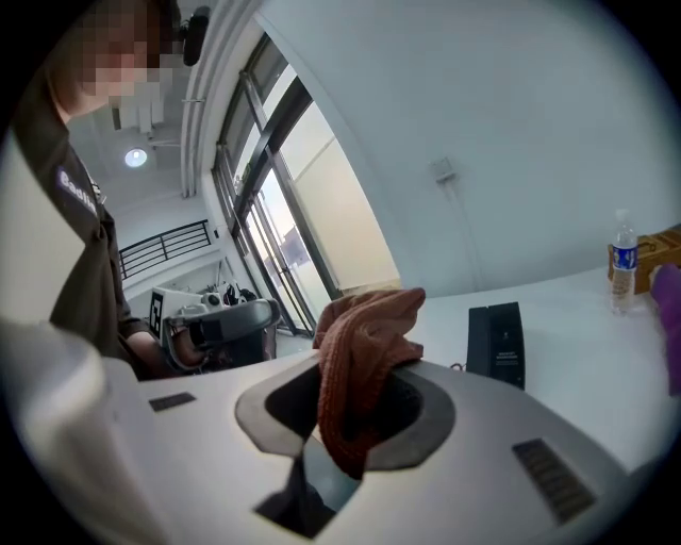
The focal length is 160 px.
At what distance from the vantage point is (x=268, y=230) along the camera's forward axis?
77.19 inches

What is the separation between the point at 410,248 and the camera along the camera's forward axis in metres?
0.715

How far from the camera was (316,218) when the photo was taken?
1457 mm

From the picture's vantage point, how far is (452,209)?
1.800 feet

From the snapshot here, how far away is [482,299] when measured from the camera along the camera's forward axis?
46.0 cm

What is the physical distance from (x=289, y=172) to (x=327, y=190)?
0.586m

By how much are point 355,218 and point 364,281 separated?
526 millimetres

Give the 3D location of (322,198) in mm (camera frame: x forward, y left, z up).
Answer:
(1324, 175, 646)

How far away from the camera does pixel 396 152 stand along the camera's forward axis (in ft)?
1.947

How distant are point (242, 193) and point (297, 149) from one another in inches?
47.94

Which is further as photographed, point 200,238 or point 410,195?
point 200,238

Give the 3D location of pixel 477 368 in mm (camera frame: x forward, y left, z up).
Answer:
(227, -259, -186)

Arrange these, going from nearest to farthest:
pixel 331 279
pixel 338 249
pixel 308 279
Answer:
pixel 338 249 < pixel 331 279 < pixel 308 279

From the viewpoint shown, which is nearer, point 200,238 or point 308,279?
point 308,279

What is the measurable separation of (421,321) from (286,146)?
6.349 feet

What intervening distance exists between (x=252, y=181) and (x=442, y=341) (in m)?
2.489

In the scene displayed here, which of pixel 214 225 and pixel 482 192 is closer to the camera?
pixel 482 192

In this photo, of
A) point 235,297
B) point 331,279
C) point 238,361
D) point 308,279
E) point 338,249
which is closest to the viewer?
point 238,361

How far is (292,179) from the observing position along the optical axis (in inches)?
58.63

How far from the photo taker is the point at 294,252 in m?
1.812

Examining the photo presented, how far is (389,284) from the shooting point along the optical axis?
1211mm

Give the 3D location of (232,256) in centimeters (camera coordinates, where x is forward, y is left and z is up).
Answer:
(293.6, 228.5, 33.8)

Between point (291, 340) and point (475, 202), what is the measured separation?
299.7 centimetres
